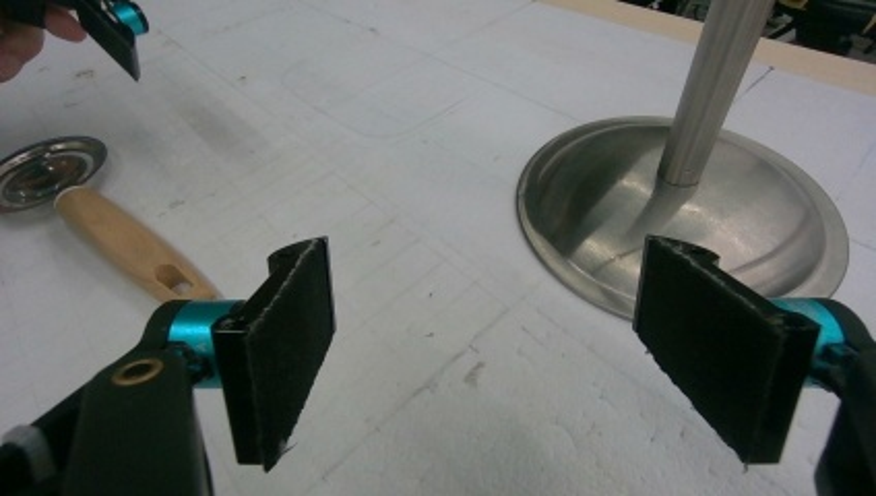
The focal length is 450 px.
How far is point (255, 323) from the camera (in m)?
0.068
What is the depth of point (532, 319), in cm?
18.5
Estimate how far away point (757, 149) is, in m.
0.234
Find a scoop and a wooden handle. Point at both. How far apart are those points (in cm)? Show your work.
Scoop: pixel (46, 170), depth ≈ 28.0 cm
Wooden handle: pixel (133, 246), depth ≈ 21.2 cm
Difference in the image plane ≈ 11.2 cm
Depth difference = 28.0 − 21.2 = 6.8 cm
Straight-line distance = √(difference in the image plane² + depth difference²) = √(11.2² + 6.8²) = 13.1 cm
